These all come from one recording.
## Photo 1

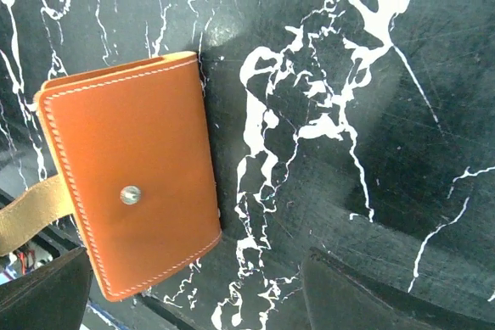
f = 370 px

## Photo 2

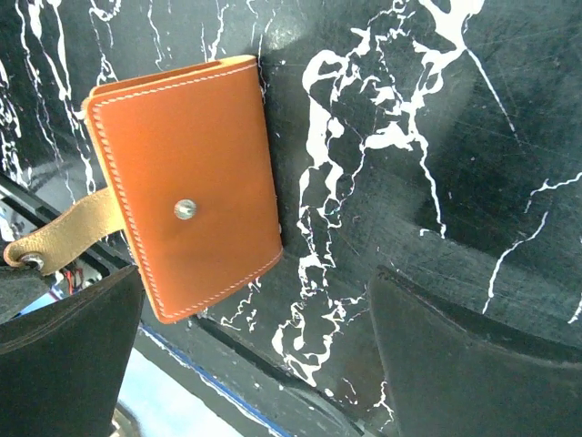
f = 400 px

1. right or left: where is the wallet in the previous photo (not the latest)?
Left.
